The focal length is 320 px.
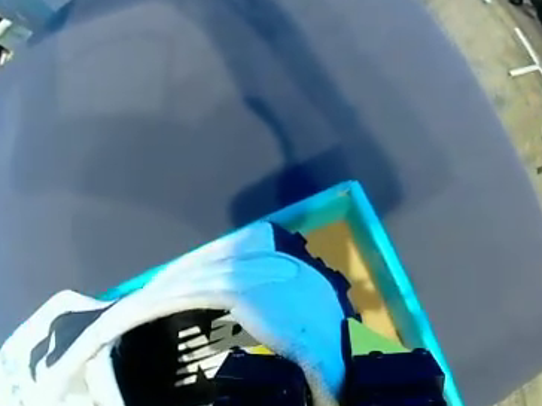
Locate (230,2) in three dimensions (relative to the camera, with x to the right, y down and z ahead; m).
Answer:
(-0.074, -0.295, 0.398)

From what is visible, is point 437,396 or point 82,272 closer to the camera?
point 437,396

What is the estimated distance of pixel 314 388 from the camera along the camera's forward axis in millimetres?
79

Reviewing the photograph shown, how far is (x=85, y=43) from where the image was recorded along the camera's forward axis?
0.448m

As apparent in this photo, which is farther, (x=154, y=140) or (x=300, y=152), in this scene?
(x=154, y=140)

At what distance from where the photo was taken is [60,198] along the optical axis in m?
0.413

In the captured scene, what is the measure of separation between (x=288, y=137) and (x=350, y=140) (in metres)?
0.071

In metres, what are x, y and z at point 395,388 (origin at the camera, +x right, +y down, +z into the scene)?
(0.031, 0.050, 0.069)

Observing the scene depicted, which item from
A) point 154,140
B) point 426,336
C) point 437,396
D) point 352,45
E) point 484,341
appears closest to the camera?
point 437,396

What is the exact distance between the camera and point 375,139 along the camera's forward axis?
0.337m

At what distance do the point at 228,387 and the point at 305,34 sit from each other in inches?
15.82

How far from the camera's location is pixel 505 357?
0.276 meters

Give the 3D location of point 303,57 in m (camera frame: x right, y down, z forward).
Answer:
(0.034, -0.183, 0.365)

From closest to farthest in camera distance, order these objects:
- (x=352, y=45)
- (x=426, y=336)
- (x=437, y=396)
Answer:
(x=437, y=396) < (x=426, y=336) < (x=352, y=45)

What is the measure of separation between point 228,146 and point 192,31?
0.642 feet

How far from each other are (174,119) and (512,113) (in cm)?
131.5

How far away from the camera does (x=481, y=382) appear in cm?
27.9

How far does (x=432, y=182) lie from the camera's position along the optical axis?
31.9 centimetres

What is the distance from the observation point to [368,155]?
33.6 centimetres

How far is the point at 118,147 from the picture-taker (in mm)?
399

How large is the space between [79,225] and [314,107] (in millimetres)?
364

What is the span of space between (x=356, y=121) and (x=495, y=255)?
0.230m
